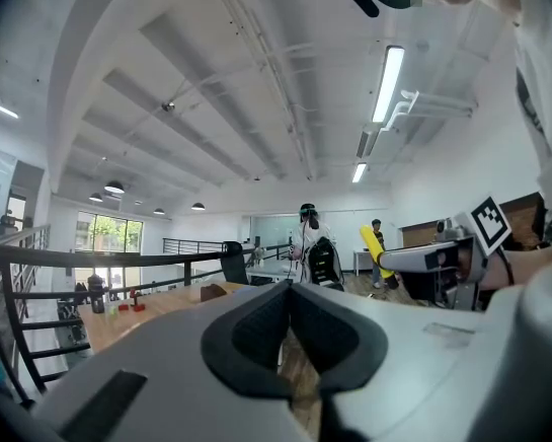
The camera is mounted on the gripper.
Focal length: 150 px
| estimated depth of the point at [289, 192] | 5.84 metres |
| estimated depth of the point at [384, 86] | 1.15 metres |
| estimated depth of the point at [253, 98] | 2.34 metres |
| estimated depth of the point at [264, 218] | 6.44 metres |
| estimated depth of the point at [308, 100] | 2.19 metres |
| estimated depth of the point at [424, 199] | 2.79 metres |
